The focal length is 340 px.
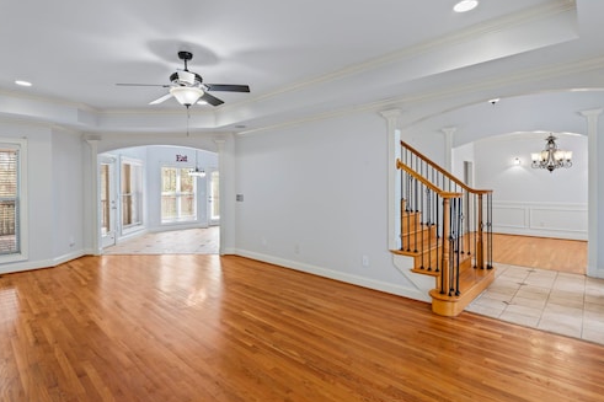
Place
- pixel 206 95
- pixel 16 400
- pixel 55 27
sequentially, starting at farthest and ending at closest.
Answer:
pixel 206 95
pixel 55 27
pixel 16 400

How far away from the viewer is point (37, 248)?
534 cm

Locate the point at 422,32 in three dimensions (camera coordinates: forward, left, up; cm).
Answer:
(293, -104, 148)

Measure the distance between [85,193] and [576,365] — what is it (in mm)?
7277

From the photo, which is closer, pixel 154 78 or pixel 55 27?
pixel 55 27

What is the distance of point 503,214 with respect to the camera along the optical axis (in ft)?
31.2

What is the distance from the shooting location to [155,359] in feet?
8.85

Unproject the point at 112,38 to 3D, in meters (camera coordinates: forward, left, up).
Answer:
(2.88, 1.72, 1.47)

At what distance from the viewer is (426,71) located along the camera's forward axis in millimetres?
3247

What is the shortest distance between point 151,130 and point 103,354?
426 centimetres

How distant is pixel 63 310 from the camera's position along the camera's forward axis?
12.0 ft

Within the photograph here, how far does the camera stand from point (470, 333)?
3.27m

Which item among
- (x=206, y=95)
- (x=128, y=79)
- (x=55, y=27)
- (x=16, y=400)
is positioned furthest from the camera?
(x=128, y=79)

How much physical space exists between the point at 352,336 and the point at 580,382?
163 centimetres

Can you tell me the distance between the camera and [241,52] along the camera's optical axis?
129 inches

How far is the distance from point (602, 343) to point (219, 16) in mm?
4258

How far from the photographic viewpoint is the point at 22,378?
7.87 feet

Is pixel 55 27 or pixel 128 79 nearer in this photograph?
pixel 55 27

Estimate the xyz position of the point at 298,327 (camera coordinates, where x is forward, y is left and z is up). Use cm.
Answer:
(335, 5, -123)

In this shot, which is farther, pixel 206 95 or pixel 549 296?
pixel 549 296

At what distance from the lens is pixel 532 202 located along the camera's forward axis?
9139 millimetres

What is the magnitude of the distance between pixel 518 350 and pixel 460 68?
8.09 feet

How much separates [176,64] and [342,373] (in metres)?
3.38
